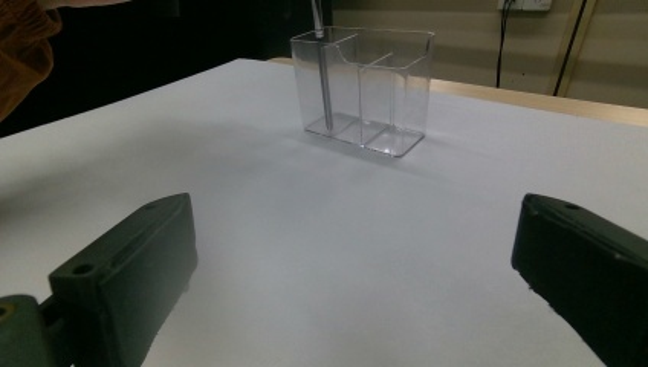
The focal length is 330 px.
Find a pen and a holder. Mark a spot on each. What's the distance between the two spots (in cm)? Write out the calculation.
Pen: at (327, 92), depth ≈ 32.7 cm
Holder: at (390, 84), depth ≈ 27.7 cm
Difference in the image plane ≈ 5.2 cm
Depth difference = 32.7 − 27.7 = 5.0 cm
Distance = √(difference in the image plane² + depth difference²) = √(5.2² + 5.0²) = 7.2 cm
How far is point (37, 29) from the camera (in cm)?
28.1
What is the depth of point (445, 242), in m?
0.223
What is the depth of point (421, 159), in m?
0.308
